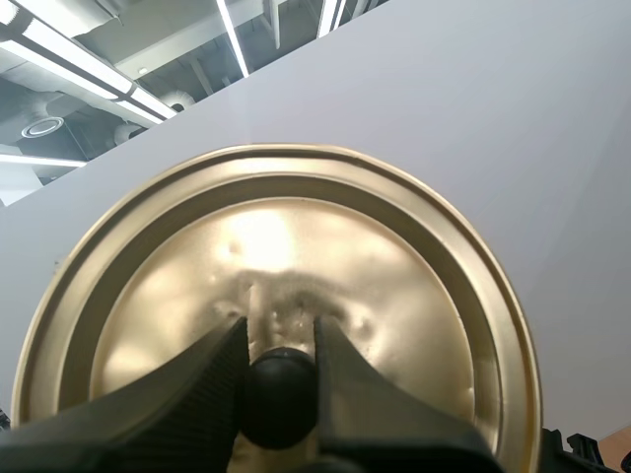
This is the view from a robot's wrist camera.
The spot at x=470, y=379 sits 14 cm from the camera.
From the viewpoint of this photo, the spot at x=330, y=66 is 53 cm away.
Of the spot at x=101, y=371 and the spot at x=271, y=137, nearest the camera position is the spot at x=101, y=371.
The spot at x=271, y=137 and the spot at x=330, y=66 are 13 cm apart.
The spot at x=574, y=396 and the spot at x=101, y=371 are 73 cm apart.
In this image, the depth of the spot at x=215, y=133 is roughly 52 cm.
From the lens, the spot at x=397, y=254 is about 15 cm away.
